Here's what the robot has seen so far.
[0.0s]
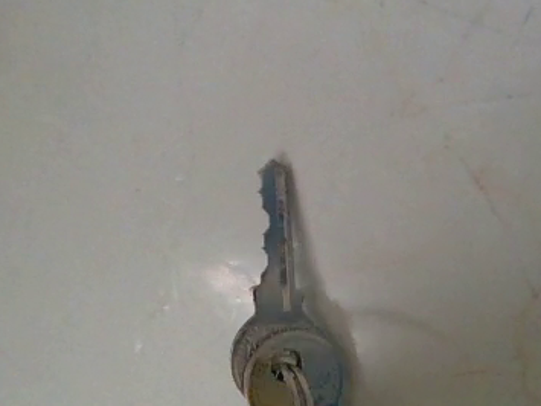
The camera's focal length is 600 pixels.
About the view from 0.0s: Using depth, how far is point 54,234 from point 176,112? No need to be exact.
Around 4 centimetres

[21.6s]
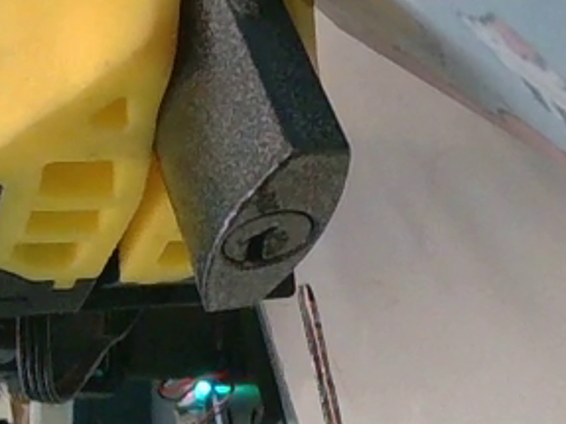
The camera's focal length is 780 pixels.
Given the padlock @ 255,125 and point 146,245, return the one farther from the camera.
Point 146,245

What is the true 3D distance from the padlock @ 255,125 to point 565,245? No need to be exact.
Around 12 centimetres

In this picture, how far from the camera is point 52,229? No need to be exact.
Around 12 centimetres

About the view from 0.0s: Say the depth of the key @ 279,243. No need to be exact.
Around 10 centimetres

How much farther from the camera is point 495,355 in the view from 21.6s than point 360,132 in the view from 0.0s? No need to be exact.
11 centimetres

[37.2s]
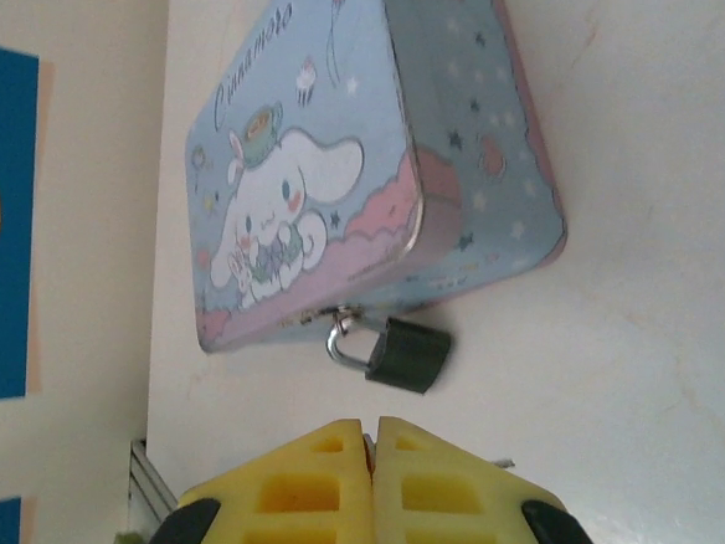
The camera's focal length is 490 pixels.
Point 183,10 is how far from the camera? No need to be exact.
Around 55 centimetres

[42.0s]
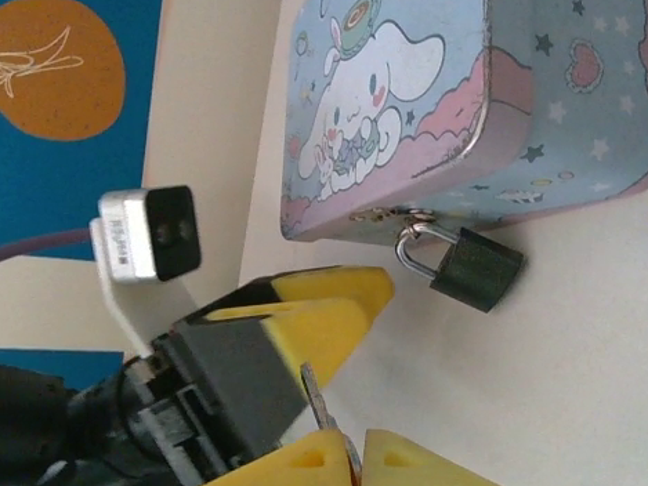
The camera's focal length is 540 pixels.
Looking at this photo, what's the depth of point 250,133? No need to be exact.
Around 73 centimetres

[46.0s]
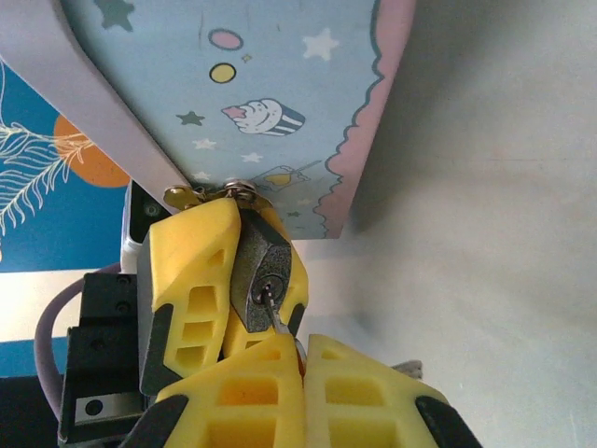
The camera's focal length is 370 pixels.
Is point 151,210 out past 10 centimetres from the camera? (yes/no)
Yes

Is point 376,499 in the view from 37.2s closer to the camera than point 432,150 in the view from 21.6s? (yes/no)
Yes

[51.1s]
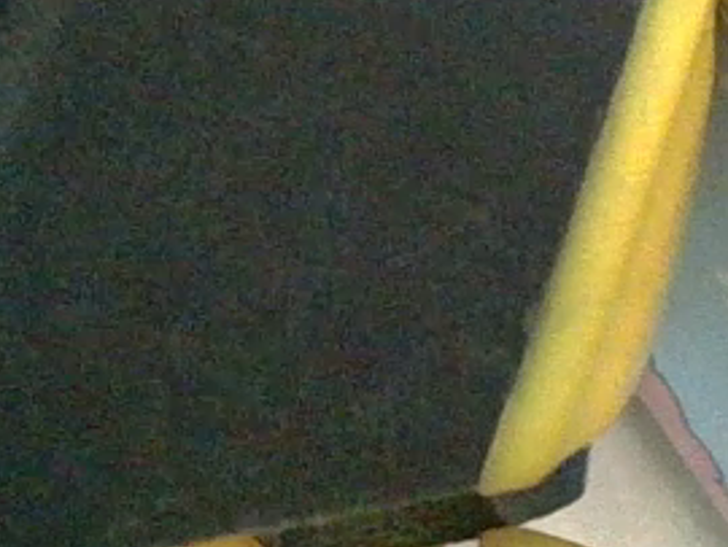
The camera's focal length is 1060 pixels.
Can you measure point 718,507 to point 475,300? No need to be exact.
Around 10 centimetres

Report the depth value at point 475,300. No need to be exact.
Around 6 centimetres

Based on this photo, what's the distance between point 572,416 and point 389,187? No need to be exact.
Around 2 centimetres

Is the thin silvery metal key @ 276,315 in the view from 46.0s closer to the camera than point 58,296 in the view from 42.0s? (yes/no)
Yes

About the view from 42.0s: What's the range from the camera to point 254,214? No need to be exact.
Around 66 centimetres

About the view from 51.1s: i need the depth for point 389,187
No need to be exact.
Around 5 centimetres

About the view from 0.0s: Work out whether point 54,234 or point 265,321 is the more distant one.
Point 54,234

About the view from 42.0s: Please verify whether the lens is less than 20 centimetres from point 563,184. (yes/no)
Yes

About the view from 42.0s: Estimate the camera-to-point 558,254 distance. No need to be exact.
Around 21 centimetres

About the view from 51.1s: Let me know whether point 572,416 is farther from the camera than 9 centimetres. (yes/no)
No

